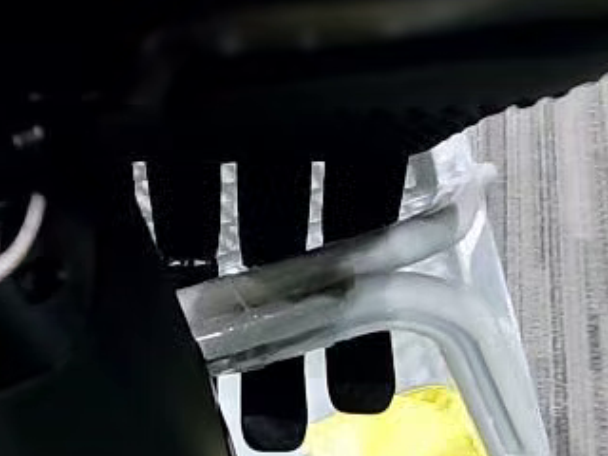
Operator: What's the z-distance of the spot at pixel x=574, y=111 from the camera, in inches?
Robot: 33.5 inches
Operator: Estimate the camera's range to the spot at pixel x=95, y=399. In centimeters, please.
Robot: 5.9 centimeters
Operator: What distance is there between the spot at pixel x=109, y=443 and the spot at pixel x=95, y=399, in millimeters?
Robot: 7 millimeters
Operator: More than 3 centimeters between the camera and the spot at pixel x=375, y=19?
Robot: Yes
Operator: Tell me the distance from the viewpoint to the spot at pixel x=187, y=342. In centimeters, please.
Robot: 7.1 centimeters
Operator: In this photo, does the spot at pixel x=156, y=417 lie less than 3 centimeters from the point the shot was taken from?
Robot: No
